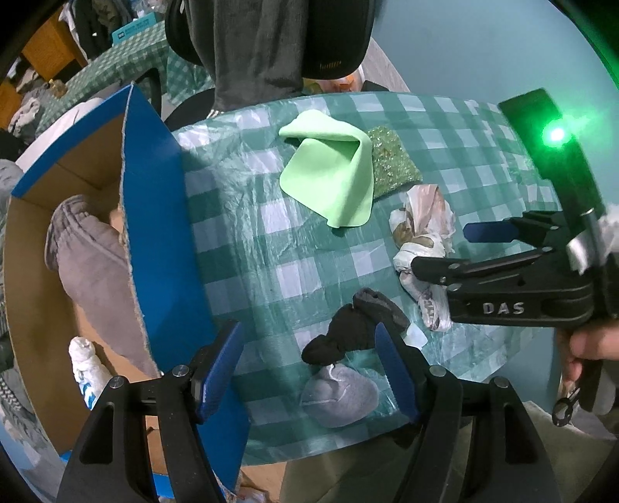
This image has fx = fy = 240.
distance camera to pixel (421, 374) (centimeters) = 7
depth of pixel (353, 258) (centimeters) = 22
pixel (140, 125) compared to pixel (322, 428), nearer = pixel (140, 125)
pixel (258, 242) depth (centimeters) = 21
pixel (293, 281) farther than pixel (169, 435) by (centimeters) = 17
